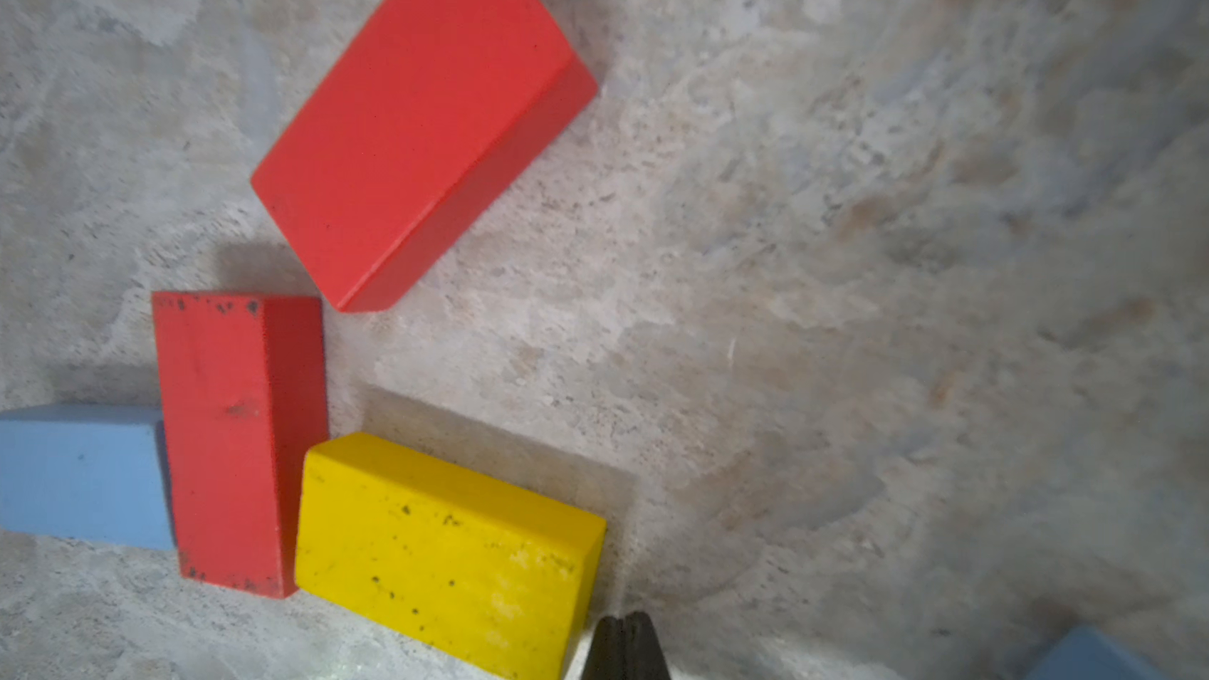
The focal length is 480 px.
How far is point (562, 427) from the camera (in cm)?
9.9
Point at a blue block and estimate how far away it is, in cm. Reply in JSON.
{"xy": [77, 468], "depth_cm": 11.6}
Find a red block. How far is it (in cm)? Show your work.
Location: (238, 346)
Opposite edges: (236, 294), (254, 592)
Apparent span = sqrt((254 - 236)^2 + (592 - 294)^2) = 299 px
Actual span ≈ 6.2 cm
Distance from the camera = focal length * actual span / apparent span = 480 * 6.2 / 299 = 10.0 cm
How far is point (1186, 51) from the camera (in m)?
0.07
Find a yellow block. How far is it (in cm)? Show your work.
Location: (461, 560)
Opposite edges: (300, 506), (585, 610)
Apparent span = sqrt((585 - 300)^2 + (610 - 506)^2) = 303 px
Actual span ≈ 6.3 cm
Distance from the camera = focal length * actual span / apparent span = 480 * 6.3 / 303 = 10.0 cm
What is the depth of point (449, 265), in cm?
10.0
